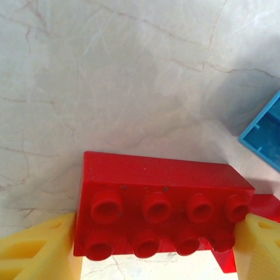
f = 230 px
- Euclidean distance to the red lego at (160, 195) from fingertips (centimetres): 2.7
